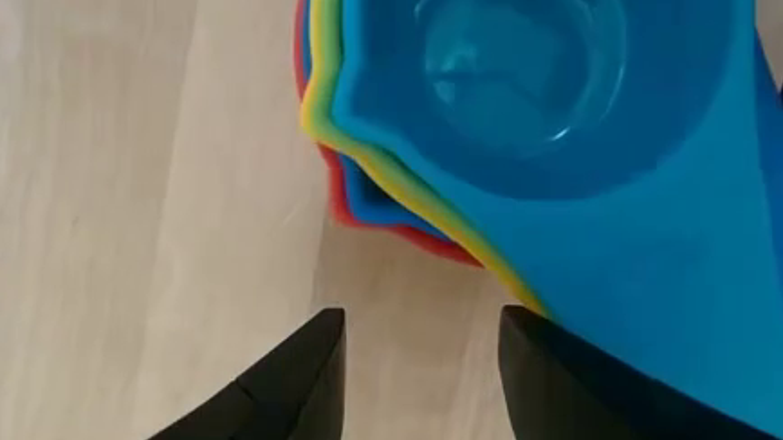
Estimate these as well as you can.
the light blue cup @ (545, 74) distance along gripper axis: 22 millimeters
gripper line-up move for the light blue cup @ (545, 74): 24 millimeters right and 47 millimeters up
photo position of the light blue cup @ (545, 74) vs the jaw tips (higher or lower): higher
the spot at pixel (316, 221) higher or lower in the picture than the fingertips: higher
